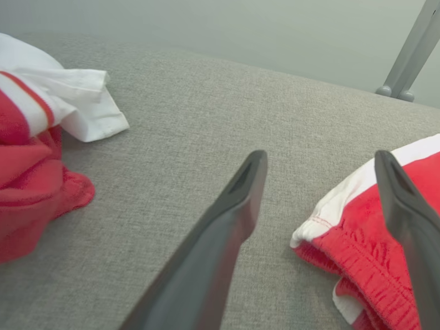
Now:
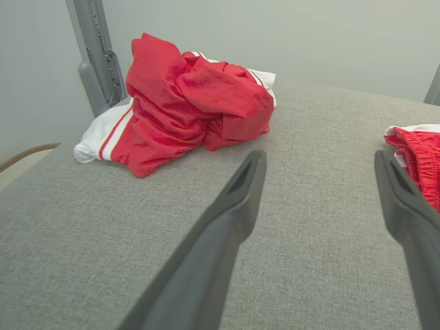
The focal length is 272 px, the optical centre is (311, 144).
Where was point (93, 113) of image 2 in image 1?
out of view
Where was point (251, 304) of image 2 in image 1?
out of view
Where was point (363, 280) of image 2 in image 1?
out of view
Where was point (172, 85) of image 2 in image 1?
out of view
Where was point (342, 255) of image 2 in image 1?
out of view
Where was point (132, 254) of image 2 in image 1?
out of view
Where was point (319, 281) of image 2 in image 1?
out of view
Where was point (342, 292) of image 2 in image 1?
out of view
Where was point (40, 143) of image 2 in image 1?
out of view
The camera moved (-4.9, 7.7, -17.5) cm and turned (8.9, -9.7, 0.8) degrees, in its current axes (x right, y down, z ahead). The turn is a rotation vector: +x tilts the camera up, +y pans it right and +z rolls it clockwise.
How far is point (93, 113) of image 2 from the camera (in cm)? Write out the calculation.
In image 1: out of view, so can't triangulate
Estimated depth ≈ 77.4 cm
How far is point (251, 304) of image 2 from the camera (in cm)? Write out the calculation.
In image 1: out of view, so can't triangulate
Estimated depth ≈ 19.2 cm
